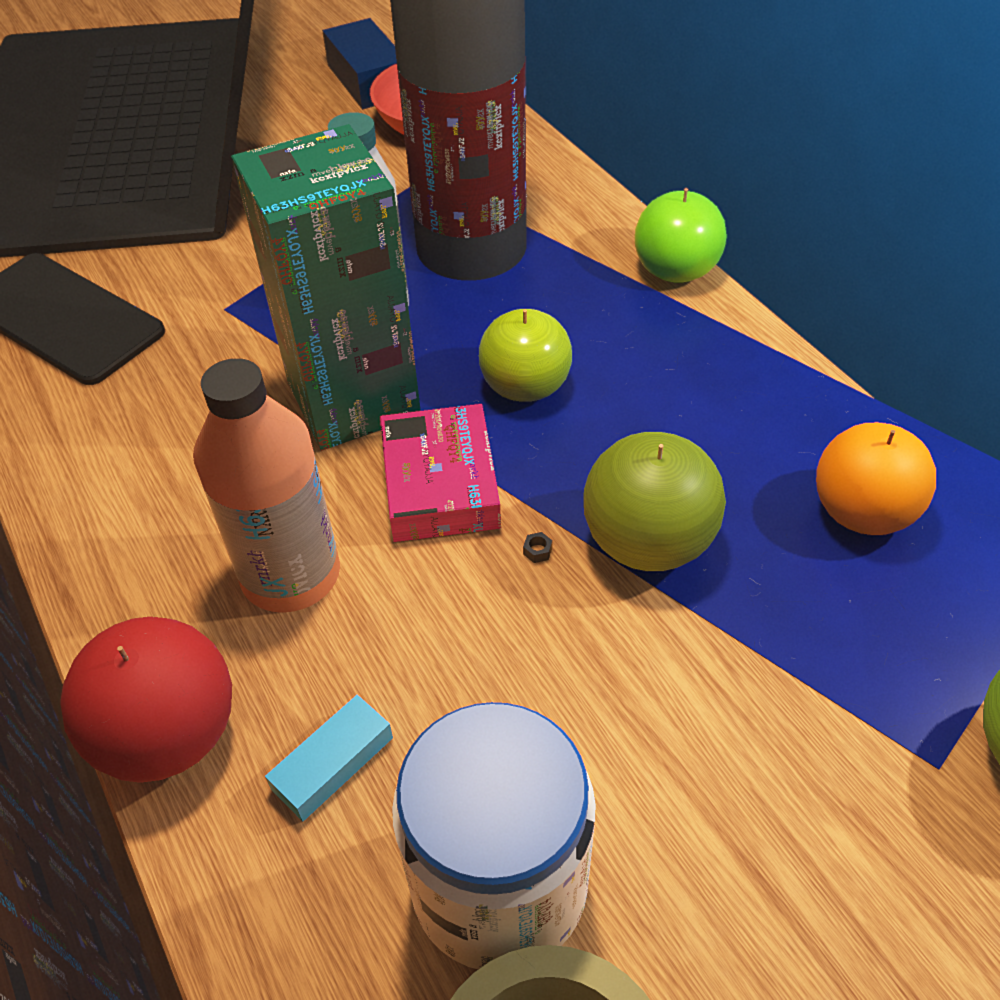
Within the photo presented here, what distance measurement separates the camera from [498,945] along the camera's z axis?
0.46 meters

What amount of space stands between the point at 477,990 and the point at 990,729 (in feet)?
0.93

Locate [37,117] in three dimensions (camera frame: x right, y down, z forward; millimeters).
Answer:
(-420, -347, 963)

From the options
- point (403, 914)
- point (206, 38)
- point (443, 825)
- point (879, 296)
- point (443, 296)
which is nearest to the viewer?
point (443, 825)

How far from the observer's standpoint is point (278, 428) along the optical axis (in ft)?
1.78

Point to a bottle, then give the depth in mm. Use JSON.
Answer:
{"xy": [264, 491], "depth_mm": 545}

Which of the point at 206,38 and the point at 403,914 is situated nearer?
the point at 403,914

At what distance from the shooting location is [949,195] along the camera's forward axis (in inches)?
40.85

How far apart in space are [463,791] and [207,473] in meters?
0.22

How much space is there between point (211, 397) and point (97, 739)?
0.17 meters

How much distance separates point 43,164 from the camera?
91.5cm

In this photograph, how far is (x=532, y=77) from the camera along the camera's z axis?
64.63 inches

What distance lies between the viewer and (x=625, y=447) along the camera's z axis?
60.7 centimetres

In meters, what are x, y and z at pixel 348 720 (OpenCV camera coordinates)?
(-0.080, 0.117, 0.564)

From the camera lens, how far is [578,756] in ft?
1.46

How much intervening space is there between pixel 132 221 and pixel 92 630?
0.39 meters

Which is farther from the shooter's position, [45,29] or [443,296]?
[45,29]

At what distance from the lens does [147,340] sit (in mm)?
775

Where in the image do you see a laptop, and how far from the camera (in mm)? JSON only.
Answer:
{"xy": [119, 134], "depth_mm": 940}
